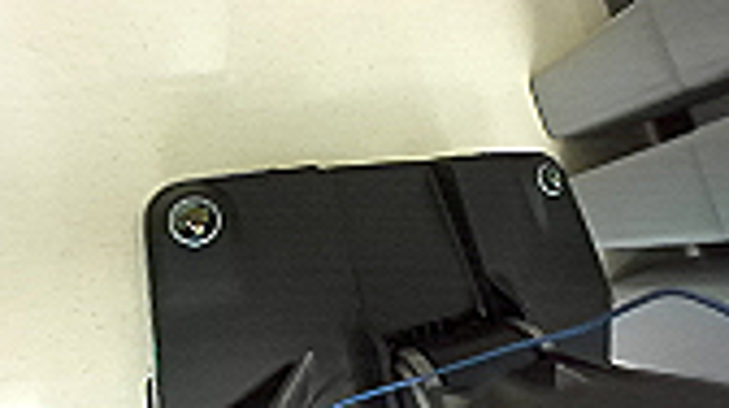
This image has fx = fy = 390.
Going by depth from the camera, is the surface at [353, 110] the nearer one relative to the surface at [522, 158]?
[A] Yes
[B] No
B
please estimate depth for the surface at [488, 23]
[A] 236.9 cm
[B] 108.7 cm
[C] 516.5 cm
B
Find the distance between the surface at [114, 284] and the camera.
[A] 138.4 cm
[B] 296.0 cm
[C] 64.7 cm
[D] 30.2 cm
C
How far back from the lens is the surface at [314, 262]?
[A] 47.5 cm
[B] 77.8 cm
A
